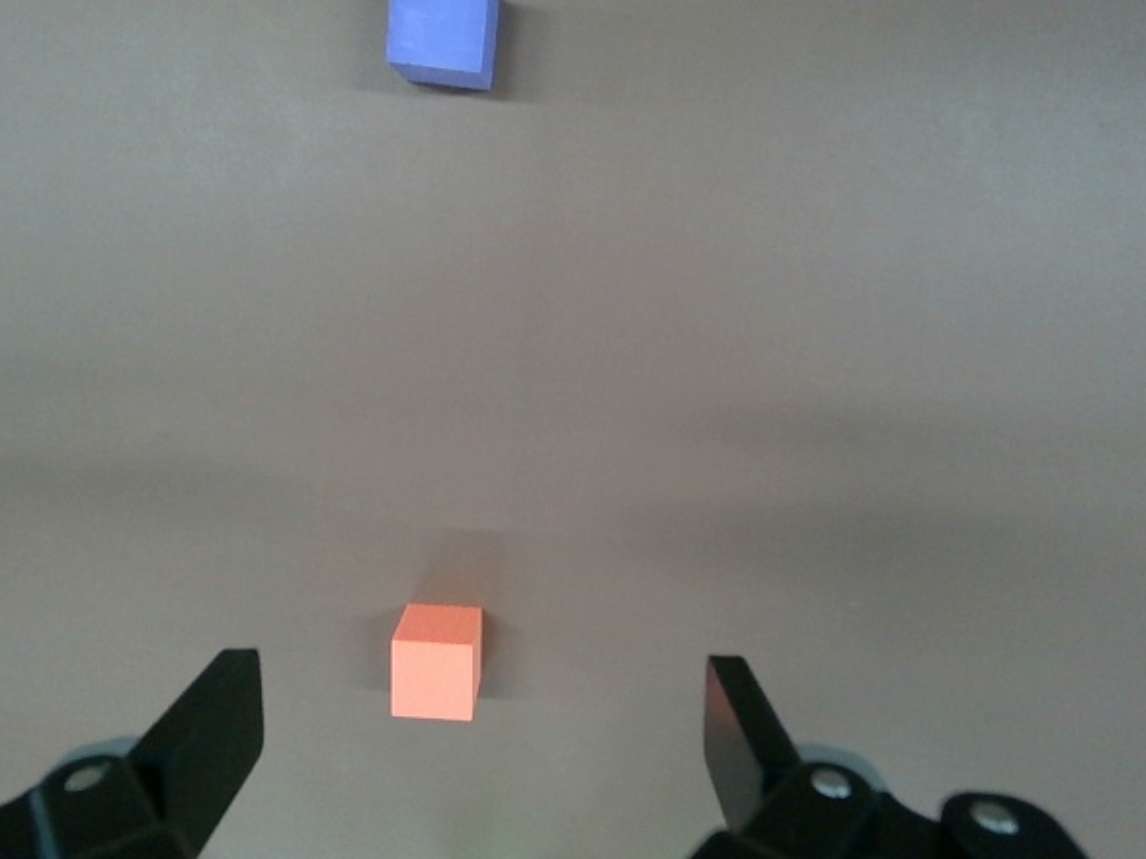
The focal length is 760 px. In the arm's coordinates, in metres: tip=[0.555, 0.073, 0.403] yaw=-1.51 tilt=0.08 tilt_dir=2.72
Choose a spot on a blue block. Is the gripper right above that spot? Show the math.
Blue block: pixel (446, 4)
Going straight down, the gripper lands at: (540, 372)
Gap right in the image ≈ -0.052 m
Gap up in the image ≈ 0.237 m
Image right, in the arm's axes = (cos(yaw), sin(yaw)) = (cos(-1.51), sin(-1.51)) = (0.061, -0.998)
Image up, in the arm's axes = (-sin(yaw), cos(yaw)) = (0.998, 0.061)
Move = gap right × image right + gap up × image up = -0.052 × (0.061, -0.998) + 0.237 × (0.998, 0.061) = (0.233, 0.066) m
New position = tip + move = (0.555, 0.073) + (0.233, 0.066) = (0.788, 0.139) m
Distance to move = √(0.233² + 0.066²) = 0.242 m
Lined up (within 0.02 m)? 0.242 ≥ 0.02, so no
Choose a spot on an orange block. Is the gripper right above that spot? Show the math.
Orange block: pixel (438, 643)
Going straight down, the gripper lands at: (540, 372)
Gap right in the image ≈ -0.076 m
Gap up in the image ≈ -0.192 m
Image right, in the arm's axes = (cos(yaw), sin(yaw)) = (cos(-1.51), sin(-1.51)) = (0.061, -0.998)
Image up, in the arm's axes = (-sin(yaw), cos(yaw)) = (0.998, 0.061)
Move = gap right × image right + gap up × image up = -0.076 × (0.061, -0.998) + (-0.192) × (0.998, 0.061) = (-0.196, 0.064) m
New position = tip + move = (0.555, 0.073) + (-0.196, 0.064) = (0.359, 0.137) m
Distance to move = √((-0.196)² + 0.064²) = 0.206 m
Lined up (within 0.02 m)? 0.206 ≥ 0.02, so no
